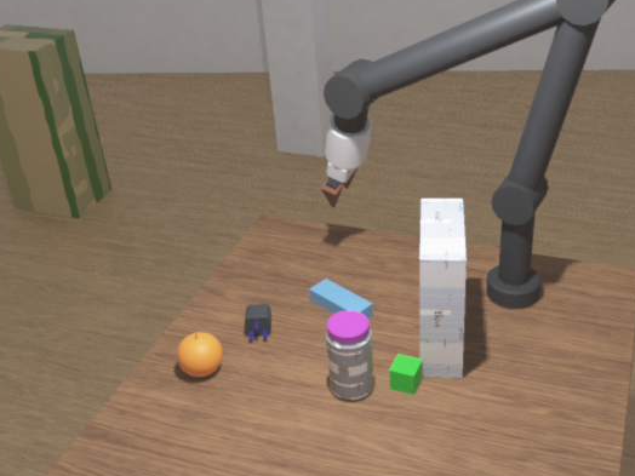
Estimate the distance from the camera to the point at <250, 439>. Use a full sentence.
The point at <250, 439> lies at roughly 112.6 centimetres from the camera.
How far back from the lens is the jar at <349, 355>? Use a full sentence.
The distance between the lens and the jar at <349, 355> is 112.1 centimetres.
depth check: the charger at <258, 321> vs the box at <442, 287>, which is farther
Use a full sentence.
From the camera's viewpoint, the farther of the charger at <258, 321> and the box at <442, 287> is the charger.
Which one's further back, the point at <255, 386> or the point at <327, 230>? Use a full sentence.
Of the pair the point at <255, 386> and the point at <327, 230>, the one farther out is the point at <327, 230>.
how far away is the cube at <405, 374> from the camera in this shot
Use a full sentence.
From the lens, the cube at <405, 374> is about 115.8 centimetres away.
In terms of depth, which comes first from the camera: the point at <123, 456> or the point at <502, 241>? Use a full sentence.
Measured from the camera, the closer of the point at <123, 456> and the point at <502, 241> is the point at <123, 456>.
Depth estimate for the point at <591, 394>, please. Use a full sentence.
In this image, the depth of the point at <591, 394> is roughly 114.6 centimetres.
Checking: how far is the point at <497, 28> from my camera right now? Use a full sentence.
By my estimate, the point at <497, 28> is 108.8 centimetres from the camera.
